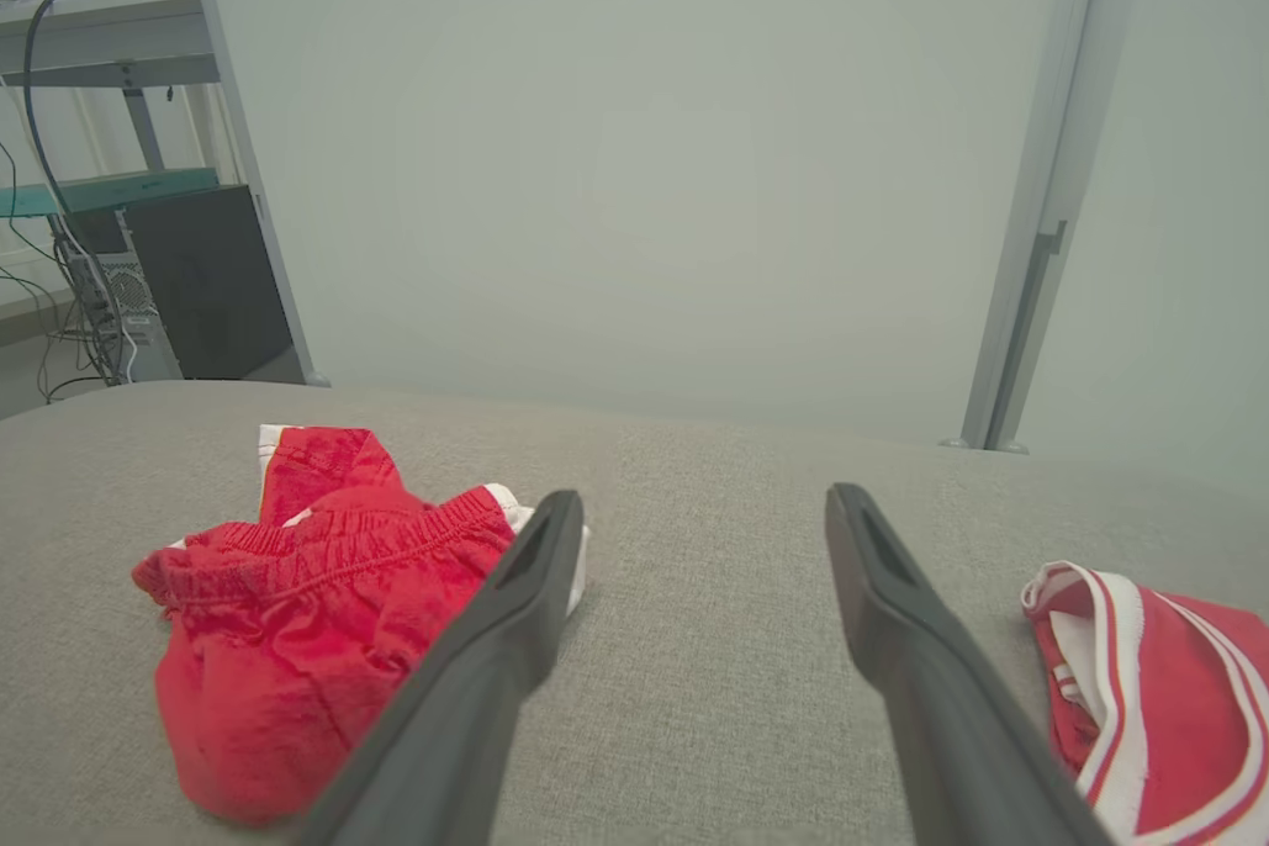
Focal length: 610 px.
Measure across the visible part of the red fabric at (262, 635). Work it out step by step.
Physical size ~ 14.9 cm
Edges: (172, 752), (394, 466)
Apparent size = sqrt((394 - 172)**2 + (752 - 466)**2) = 362 px
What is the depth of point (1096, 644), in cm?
22.3
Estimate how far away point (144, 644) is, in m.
0.27
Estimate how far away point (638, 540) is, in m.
0.33
